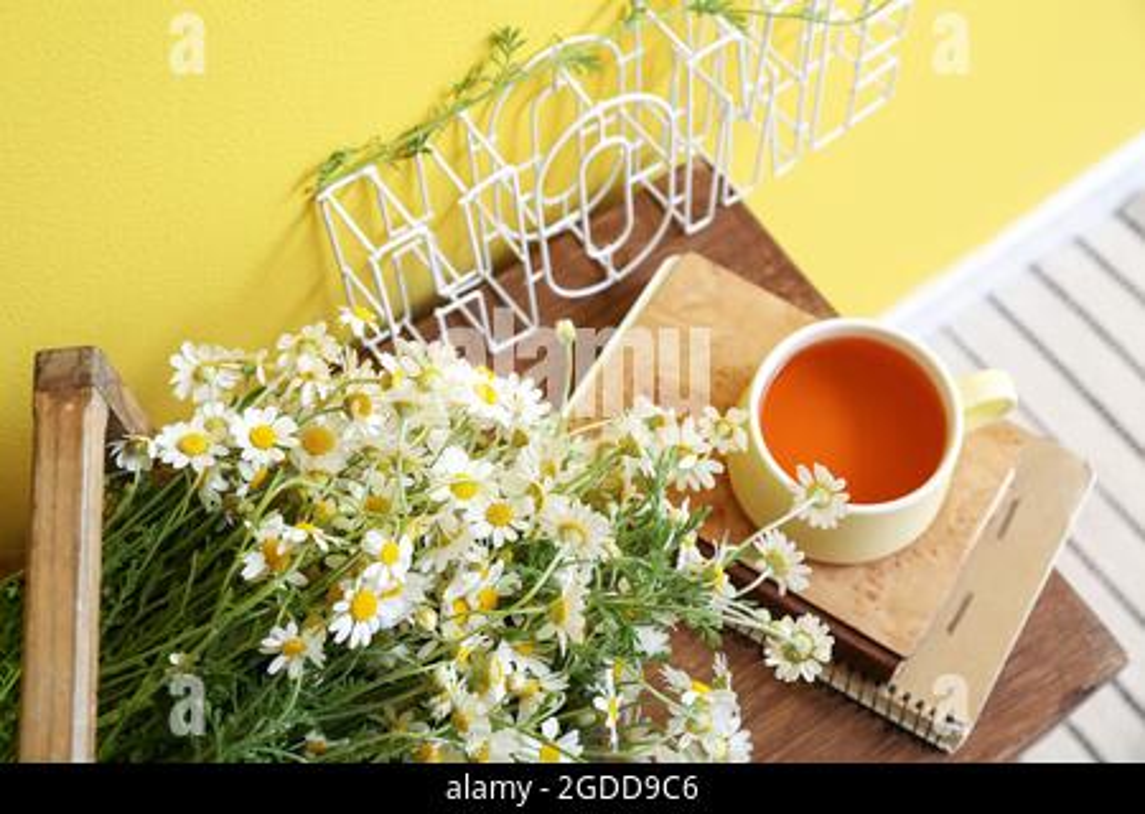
In three-dimensional space, how far apart are the spiral notebook at (952,581) and the cup of tea at (861,433) (mm)? Return JSON. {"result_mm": 71}
From this vantage point, how far off is the spiral notebook at (952,581) (mm)? Return JSON. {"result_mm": 921}
Tell me the distance from the camera to the book at (718,377). [mm] Return JSON. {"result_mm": 948}
